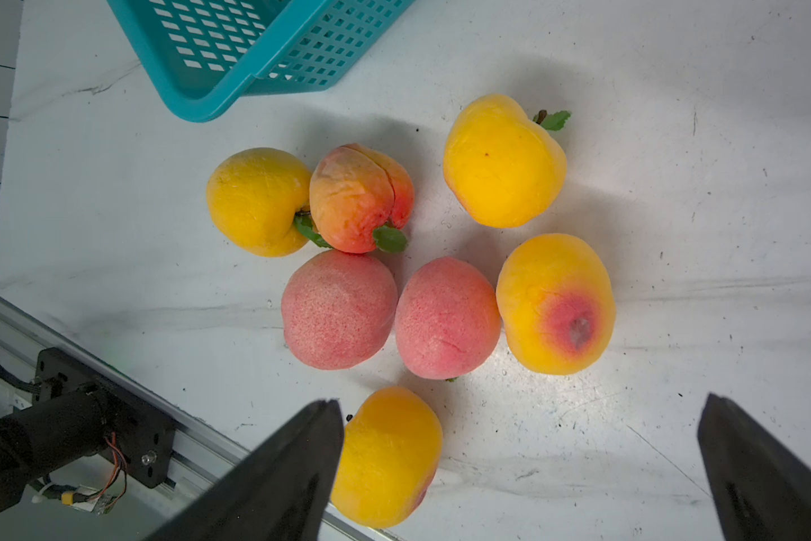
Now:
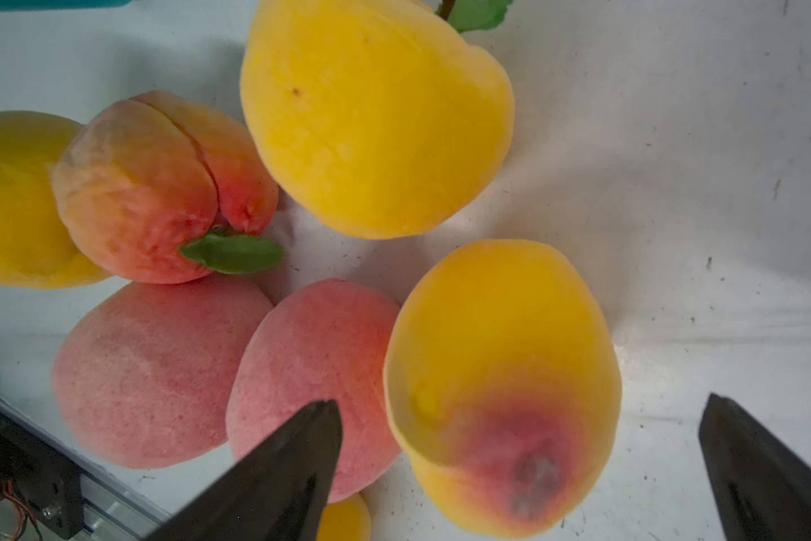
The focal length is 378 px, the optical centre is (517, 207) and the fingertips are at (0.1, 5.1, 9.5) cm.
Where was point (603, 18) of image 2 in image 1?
[609, 128]
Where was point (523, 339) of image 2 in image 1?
[575, 269]
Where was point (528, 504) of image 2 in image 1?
[575, 342]
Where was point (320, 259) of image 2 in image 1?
[428, 250]
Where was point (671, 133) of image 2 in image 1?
[641, 186]
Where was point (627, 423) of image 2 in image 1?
[617, 350]
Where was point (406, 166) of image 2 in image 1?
[527, 190]
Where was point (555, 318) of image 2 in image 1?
[587, 263]
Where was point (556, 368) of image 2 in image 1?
[589, 283]
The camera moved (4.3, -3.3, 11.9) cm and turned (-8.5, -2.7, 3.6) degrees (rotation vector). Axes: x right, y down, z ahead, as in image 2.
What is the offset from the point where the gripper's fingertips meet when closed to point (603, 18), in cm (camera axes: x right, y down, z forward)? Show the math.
Same point in image 1: (609, 128)
Lens distortion: small
With the camera's turn undone = (609, 128) rotated by (8.5, 2.7, -3.6) degrees = (625, 59)
Parallax in y = 59 - 18 = 41 px
Pixels from centre = 59 - 207 = -148 px
Depth = (focal length * move down - pixels from centre * move ahead) / parallax = (378 * (-3.3) - (-148) * 11.9) / 41 = (-1247.4 - (-1761.2)) / 41 = 513.8 / 41 = 12.5 cm
Right of the camera: about 2.8 cm
Down from the camera: about -5.8 cm
From the fingertips = (right, down, depth) - fingertips = (2.8, -5.8, 12.5) - (0.1, 5.1, 9.5) = (2.7, -10.9, 3.0) cm
Between the fingers? no
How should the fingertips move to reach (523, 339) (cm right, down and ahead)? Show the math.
Same point in image 1: (575, 269)
Lens distortion: small
With the camera's turn undone = (575, 269) rotated by (8.5, 2.7, -3.6) degrees = (595, 208)
Parallax in y = 208 - 339 = -131 px
Pixels from centre = 208 - 207 = 1 px
Depth = (focal length * move down - pixels from centre * move ahead) / parallax = (378 * (-3.3) - 1 * 11.9) / (-131) = (-1247.4 - 11.9) / (-131) = -1259.3 / (-131) = 9.6 cm
Right of the camera: about 0.2 cm
Down from the camera: about 3.1 cm
From the fingertips = (right, down, depth) - fingertips = (0.2, 3.1, 9.6) - (0.1, 5.1, 9.5) = (0.1, -2.0, 0.1) cm
Between the fingers? maybe
